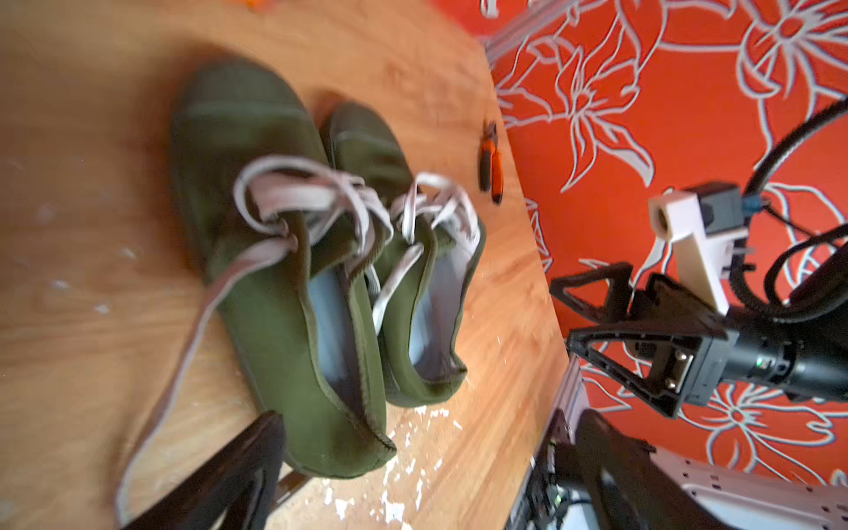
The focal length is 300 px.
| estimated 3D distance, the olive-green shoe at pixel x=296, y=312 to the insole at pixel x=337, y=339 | 3.9 cm |
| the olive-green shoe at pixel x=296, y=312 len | 25.5 cm |
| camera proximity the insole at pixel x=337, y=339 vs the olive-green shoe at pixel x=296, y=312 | the olive-green shoe |
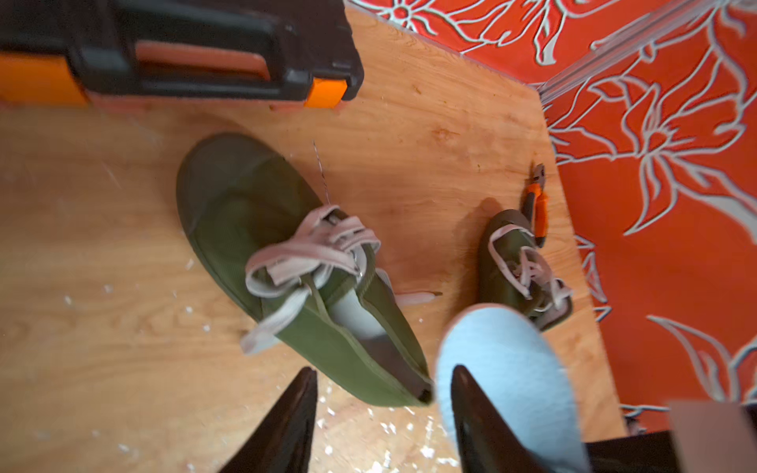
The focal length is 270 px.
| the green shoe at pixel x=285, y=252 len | 22.8 cm |
